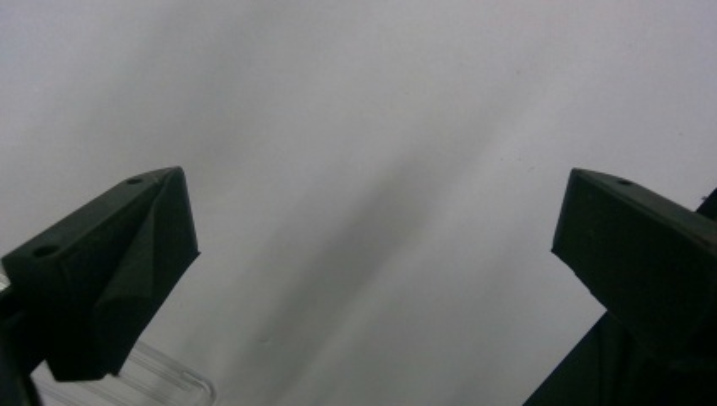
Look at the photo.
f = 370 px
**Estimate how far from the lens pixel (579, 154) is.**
151 mm

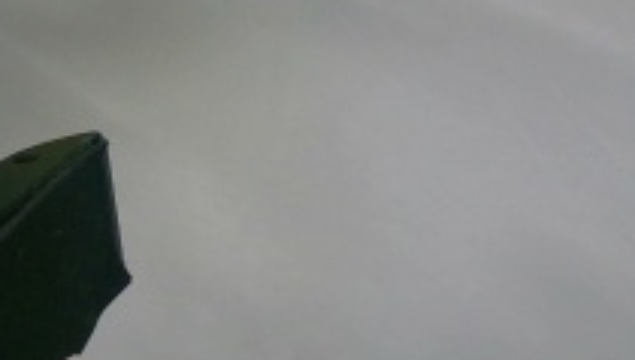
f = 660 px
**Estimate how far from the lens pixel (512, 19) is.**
232 mm

